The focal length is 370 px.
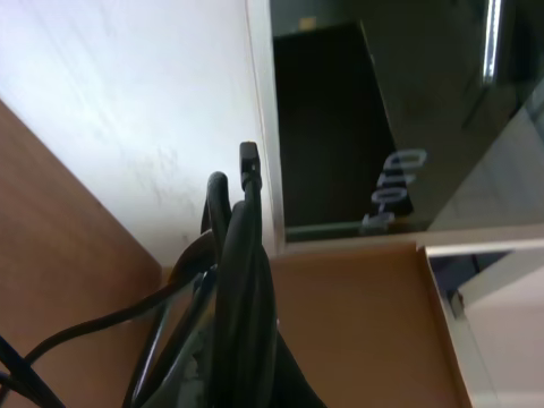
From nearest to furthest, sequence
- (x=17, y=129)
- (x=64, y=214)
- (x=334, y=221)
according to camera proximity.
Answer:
(x=17, y=129)
(x=64, y=214)
(x=334, y=221)

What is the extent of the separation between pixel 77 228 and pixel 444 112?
73.5 centimetres

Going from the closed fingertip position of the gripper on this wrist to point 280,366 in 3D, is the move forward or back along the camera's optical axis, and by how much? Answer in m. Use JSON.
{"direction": "back", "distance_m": 0.028}

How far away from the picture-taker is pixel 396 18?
54.9 cm

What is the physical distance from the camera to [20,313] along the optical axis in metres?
0.496

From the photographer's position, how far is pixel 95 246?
728 mm

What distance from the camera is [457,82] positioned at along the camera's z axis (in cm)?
66.7

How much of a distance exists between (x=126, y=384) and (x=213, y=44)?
2.464ft

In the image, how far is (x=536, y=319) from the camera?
181.9 cm

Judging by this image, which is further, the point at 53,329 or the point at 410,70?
the point at 410,70

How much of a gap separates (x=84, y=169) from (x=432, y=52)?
0.633 meters

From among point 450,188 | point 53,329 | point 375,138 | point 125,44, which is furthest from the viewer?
point 450,188

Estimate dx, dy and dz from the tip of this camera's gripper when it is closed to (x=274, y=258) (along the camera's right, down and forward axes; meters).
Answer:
(0.015, 0.135, 1.043)

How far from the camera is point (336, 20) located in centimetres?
53.1

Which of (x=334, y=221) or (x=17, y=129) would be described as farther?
(x=334, y=221)

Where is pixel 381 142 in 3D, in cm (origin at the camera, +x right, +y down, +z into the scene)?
(22.2, -12.7, 77.3)

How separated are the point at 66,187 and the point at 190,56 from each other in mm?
357

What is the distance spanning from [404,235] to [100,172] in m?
0.867

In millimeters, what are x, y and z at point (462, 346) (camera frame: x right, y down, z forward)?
(902, 675, 1804)

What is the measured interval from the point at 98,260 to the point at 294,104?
1.637ft

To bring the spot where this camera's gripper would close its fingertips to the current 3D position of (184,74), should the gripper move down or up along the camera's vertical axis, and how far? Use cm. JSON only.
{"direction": "up", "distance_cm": 21.0}

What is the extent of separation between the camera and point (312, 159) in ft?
2.608

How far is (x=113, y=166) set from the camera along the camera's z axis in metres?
0.657

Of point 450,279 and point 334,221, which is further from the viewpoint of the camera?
point 450,279

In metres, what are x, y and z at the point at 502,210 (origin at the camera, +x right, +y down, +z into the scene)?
(0.657, 0.018, 1.097)

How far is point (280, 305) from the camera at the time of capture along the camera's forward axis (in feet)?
3.482

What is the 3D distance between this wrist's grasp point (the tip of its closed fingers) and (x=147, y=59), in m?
0.457
